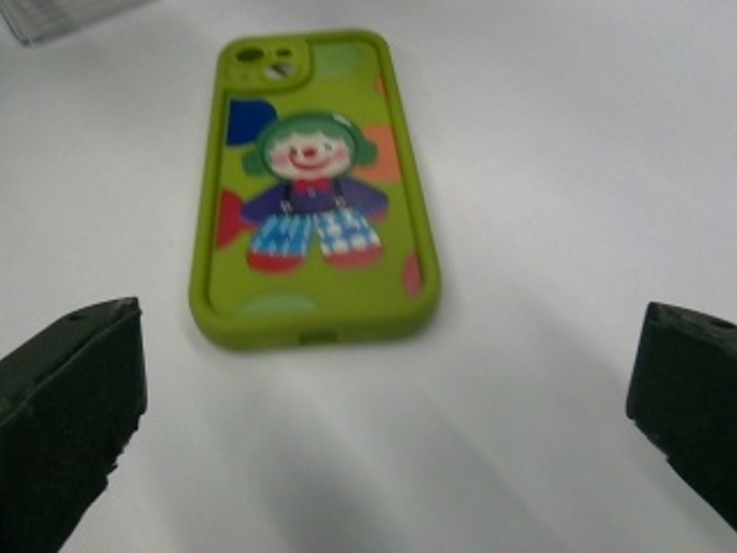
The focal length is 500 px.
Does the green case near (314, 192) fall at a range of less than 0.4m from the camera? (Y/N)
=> Y
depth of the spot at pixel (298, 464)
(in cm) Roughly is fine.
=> 13cm, roughly.
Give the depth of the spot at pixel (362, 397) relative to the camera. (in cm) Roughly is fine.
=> It's roughly 14cm from the lens.
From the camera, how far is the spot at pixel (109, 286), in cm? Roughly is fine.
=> Somewhere near 16cm.
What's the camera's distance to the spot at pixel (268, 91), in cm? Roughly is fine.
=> It's 20cm away.
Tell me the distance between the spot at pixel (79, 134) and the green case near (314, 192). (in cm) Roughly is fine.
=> Approximately 11cm.
